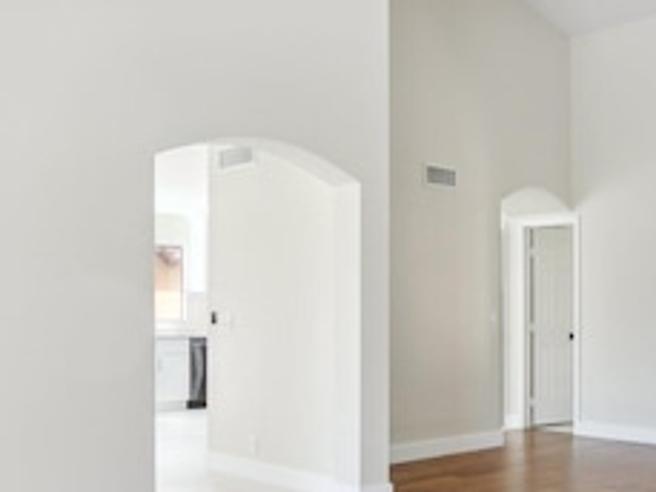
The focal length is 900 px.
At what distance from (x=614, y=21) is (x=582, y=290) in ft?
8.40

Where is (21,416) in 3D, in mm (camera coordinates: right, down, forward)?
(-1426, 815, 4321)

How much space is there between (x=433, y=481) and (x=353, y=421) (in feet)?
4.08

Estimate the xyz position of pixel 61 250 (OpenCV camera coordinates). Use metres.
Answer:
(-1.27, 0.04, 4.47)

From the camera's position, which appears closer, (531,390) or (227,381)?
(227,381)

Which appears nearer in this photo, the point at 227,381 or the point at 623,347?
the point at 227,381

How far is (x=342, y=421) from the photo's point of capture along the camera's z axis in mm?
5598

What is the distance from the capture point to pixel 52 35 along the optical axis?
4.52 metres

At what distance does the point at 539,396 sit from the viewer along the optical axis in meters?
9.20

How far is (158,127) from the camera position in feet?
15.7

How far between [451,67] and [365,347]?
3206mm

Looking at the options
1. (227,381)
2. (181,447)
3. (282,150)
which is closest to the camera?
(282,150)

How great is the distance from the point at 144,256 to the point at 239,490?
222 cm

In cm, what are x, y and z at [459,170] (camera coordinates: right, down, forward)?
(116, -64, 777)

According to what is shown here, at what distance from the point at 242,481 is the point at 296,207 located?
2023mm

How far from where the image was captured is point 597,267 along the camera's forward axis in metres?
8.51

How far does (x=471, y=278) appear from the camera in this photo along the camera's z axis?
7790 millimetres

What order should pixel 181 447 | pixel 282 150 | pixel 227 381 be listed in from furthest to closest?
pixel 181 447 → pixel 227 381 → pixel 282 150

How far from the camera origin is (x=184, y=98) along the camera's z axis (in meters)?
4.89

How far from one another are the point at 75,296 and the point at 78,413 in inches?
22.6

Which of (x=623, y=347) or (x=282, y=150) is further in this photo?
(x=623, y=347)

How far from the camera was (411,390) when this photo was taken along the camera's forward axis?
24.3 ft

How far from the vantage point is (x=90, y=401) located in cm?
451
